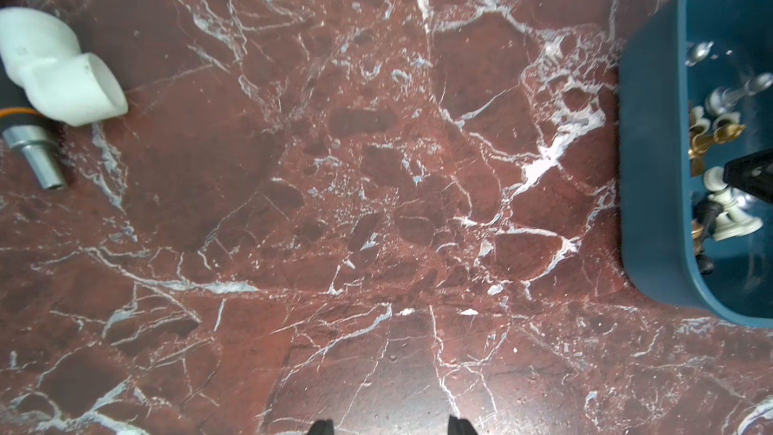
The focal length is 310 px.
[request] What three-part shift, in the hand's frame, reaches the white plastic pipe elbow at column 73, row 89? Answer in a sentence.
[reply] You'd move 19.2 cm to the left, 8.7 cm up and 14.9 cm forward.
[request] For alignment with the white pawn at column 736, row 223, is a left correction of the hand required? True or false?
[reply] False
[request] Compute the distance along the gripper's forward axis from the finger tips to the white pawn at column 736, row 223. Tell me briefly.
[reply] Looks like 19.1 cm.
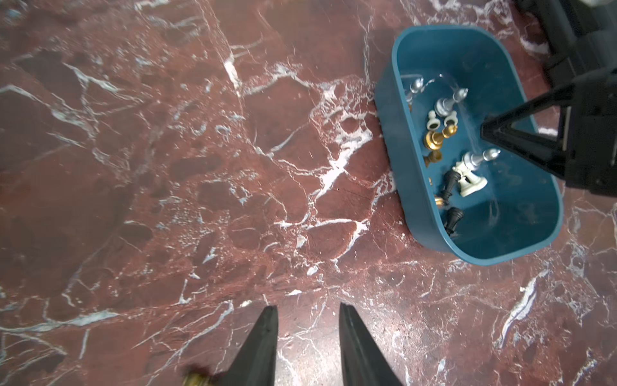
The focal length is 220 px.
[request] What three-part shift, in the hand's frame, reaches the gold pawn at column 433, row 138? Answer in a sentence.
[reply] You'd move 16.3 cm to the right, 1.9 cm up and 21.6 cm forward.
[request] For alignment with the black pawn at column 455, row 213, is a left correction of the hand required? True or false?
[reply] False
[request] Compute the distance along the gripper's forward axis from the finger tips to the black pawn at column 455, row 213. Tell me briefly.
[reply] Looks like 16.4 cm.
